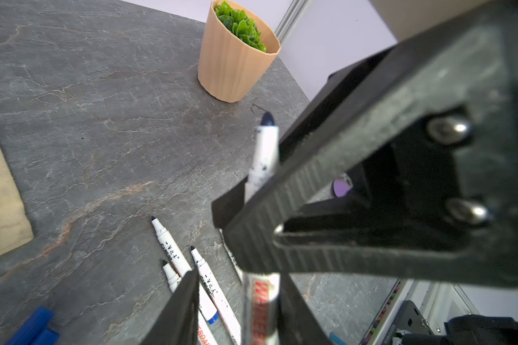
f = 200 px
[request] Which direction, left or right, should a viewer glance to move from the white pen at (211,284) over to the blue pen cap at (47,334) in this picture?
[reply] left
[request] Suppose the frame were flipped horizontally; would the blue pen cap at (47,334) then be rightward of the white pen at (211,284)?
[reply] yes
